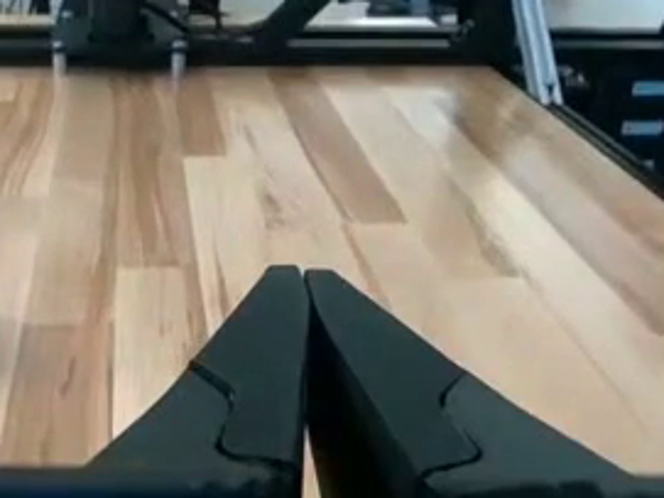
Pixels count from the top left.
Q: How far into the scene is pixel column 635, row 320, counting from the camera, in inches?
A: 17.1 inches
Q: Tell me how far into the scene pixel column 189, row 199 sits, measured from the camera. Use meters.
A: 0.498 meters
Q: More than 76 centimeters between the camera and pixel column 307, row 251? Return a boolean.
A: False
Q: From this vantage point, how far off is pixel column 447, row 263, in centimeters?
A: 46.3 centimeters
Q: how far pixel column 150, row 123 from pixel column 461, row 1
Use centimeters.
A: 37.1 centimeters
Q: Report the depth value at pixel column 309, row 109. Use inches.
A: 25.8 inches
